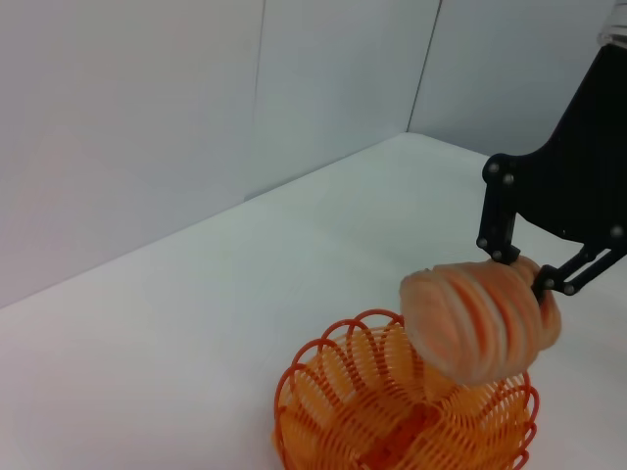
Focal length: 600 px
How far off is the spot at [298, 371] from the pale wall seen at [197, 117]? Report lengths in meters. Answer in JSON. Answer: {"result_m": 0.261}
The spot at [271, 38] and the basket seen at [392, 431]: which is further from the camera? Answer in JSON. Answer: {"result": "spot at [271, 38]"}
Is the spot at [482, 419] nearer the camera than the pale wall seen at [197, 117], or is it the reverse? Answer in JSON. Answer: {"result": "spot at [482, 419]"}
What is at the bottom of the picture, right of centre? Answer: An orange woven basket
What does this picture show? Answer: A black gripper holds a pinkish-orange ridged object above an orange basket on a white surface.
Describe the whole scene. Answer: A white surface stretches across the view, with pale grey panels standing behind it. Near the bottom sits an orange woven basket with a looped rim and something reddish-orange inside. On the right, a black gripper holds a ridged, pinkish-orange object over the basket's edge.
